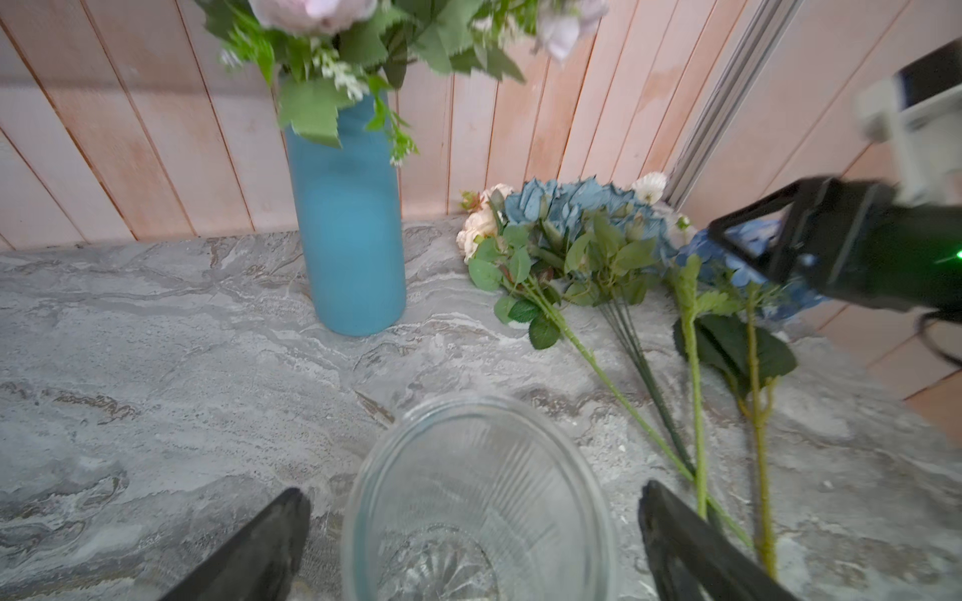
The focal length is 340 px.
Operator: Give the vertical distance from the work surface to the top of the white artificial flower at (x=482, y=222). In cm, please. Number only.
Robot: 6.0
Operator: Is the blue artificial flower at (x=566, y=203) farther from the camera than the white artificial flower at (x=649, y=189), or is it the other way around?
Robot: white artificial flower
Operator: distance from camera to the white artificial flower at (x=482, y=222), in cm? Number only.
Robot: 43.4
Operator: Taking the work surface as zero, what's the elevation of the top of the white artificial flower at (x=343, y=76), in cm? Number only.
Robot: 25.0
